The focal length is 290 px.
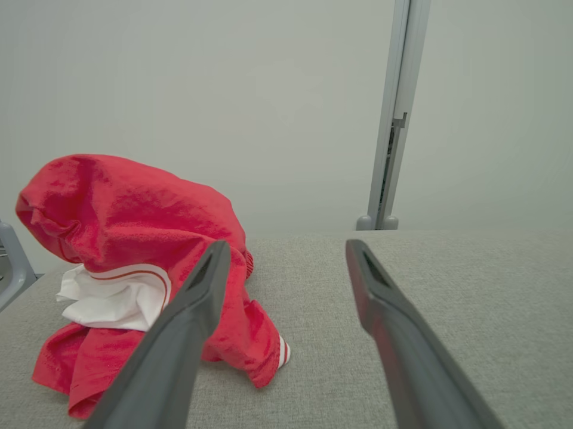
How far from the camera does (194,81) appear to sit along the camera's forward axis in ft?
2.11

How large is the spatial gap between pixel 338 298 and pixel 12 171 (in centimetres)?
85.5

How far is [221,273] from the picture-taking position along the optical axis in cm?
9.2

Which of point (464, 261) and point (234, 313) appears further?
point (464, 261)

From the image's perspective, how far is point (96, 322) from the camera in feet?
0.74

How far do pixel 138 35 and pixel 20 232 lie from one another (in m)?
0.61

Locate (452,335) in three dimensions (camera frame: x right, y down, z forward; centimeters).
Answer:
(14.3, 10.5, 24.2)

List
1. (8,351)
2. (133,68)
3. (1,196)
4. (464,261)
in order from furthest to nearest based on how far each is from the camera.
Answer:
(1,196), (133,68), (464,261), (8,351)

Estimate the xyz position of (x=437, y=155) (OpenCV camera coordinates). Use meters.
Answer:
(0.377, -0.149, 0.727)

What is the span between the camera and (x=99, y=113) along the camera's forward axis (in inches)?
26.07

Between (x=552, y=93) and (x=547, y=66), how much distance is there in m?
0.07

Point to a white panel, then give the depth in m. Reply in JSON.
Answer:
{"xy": [115, 298], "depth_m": 0.230}

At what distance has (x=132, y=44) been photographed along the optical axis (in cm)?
60.7

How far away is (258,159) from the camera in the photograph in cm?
71.8

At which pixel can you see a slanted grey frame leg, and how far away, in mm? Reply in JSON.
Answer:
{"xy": [10, 257], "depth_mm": 789}

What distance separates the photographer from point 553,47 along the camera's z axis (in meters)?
0.62

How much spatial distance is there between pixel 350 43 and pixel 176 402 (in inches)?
27.85

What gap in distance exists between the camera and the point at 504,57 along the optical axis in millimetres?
633

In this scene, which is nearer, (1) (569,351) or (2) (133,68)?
(1) (569,351)
